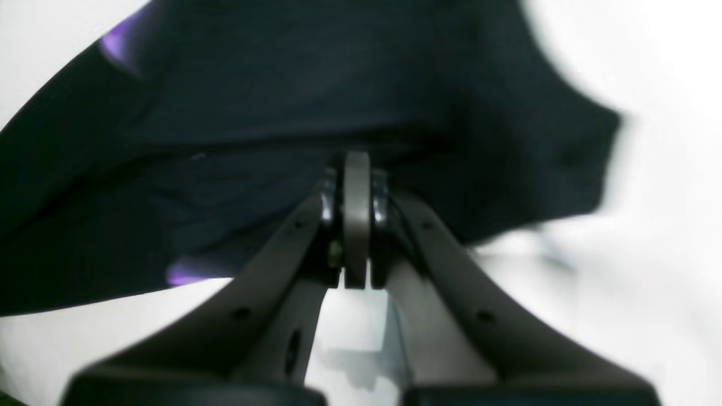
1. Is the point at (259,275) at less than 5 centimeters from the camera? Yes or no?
no
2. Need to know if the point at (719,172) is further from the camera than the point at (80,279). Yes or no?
no
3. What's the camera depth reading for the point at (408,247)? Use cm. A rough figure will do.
8
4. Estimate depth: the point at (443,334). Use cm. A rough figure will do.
6
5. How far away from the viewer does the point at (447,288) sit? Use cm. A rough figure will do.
6
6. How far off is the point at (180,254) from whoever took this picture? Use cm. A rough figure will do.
20
